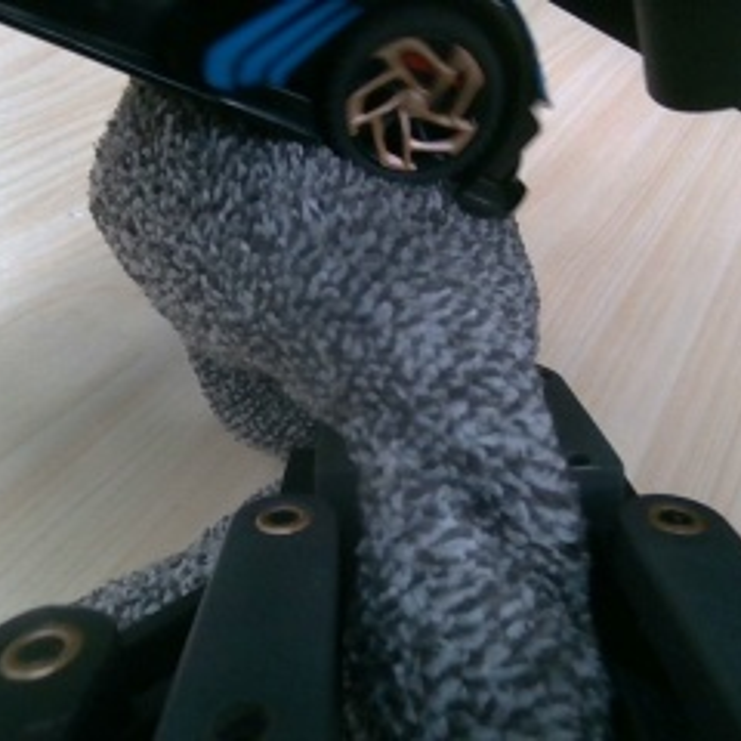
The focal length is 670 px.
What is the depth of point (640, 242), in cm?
25.9
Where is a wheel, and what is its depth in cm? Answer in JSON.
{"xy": [415, 97], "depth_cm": 8.0}
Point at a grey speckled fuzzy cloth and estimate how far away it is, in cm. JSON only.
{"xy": [341, 294], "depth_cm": 7.8}
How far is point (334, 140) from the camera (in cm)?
8.0
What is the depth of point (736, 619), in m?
0.057
